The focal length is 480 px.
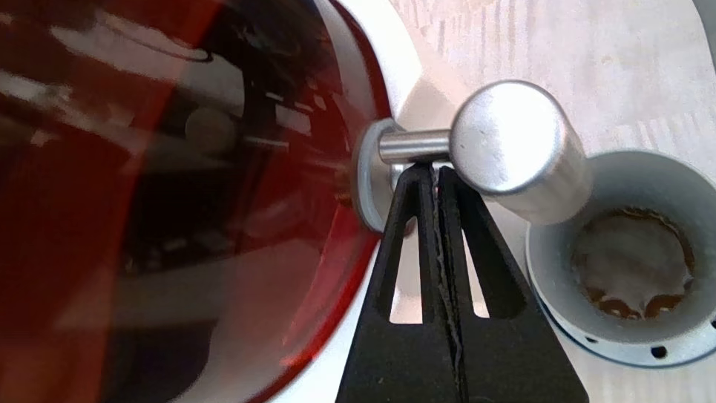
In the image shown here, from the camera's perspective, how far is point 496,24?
399 millimetres

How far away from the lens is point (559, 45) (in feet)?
1.204

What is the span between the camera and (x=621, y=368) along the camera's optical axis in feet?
1.003

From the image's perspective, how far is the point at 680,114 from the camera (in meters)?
0.309

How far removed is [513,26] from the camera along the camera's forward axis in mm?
391

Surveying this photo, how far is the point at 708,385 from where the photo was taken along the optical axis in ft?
0.917

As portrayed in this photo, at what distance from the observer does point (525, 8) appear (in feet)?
1.269

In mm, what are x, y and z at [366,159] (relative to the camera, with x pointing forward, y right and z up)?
(132, 3, 11)

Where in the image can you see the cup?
(638,248)

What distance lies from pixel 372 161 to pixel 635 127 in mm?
274

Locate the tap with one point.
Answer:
[516, 142]

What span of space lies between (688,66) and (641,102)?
0.119 feet

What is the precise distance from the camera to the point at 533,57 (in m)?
0.378

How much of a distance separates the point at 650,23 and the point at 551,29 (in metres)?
0.070

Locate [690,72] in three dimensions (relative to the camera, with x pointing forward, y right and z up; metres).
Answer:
(0.311, 0.226, 0.088)
